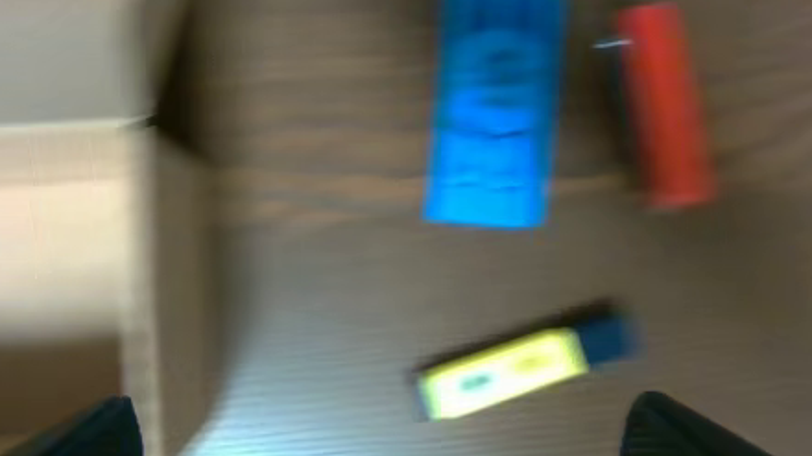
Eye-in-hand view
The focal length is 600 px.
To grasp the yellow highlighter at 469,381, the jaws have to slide right.
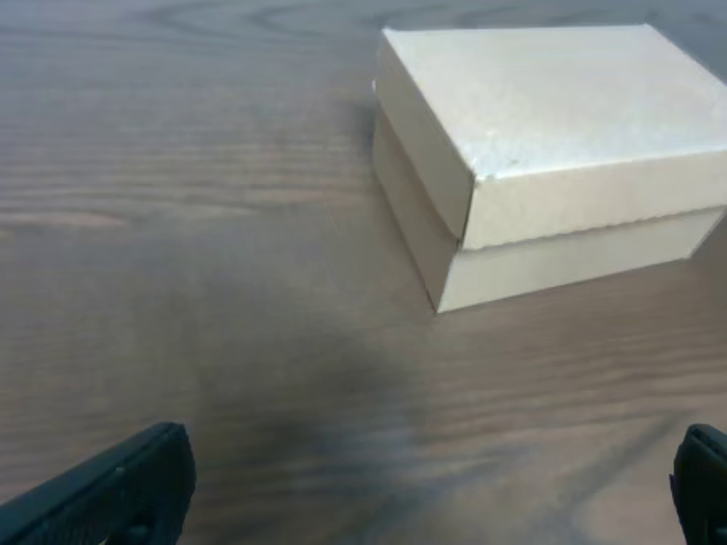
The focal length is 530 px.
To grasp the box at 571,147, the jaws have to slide right.
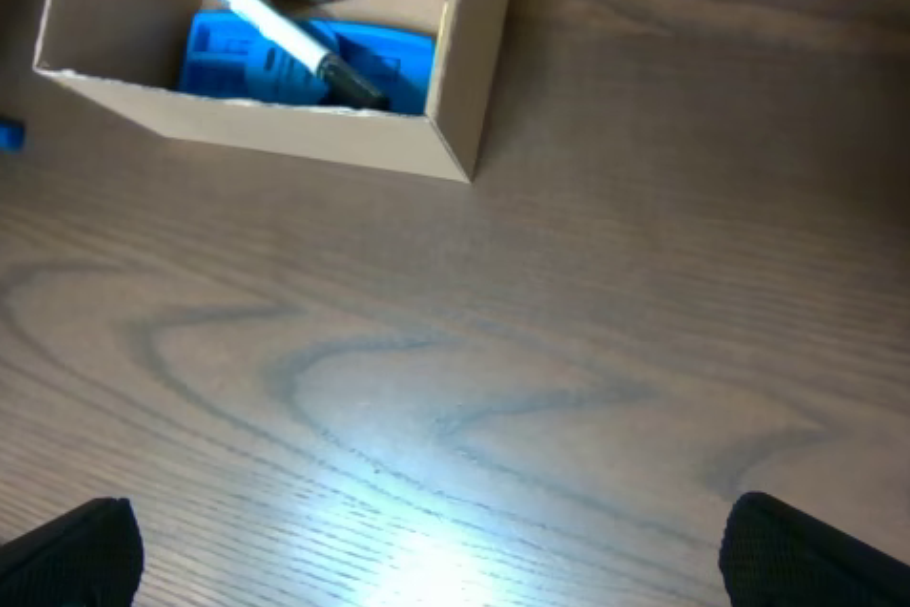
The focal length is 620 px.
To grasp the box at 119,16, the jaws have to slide left.
